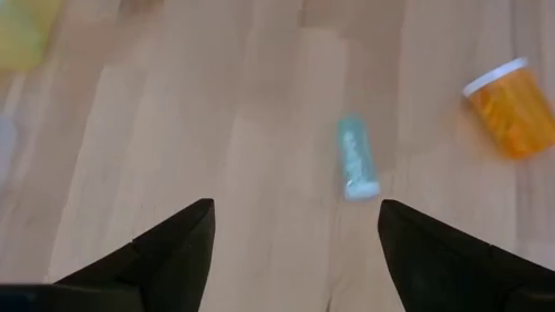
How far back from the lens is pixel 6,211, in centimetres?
31.4 cm.
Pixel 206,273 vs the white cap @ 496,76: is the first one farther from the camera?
Nope.
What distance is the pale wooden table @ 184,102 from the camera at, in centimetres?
33.1 cm.
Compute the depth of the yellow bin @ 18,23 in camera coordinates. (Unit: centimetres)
32.2 cm.
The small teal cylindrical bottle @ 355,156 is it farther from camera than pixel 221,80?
Nope.
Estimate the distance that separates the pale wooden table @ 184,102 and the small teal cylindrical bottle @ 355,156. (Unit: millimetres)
162 mm.
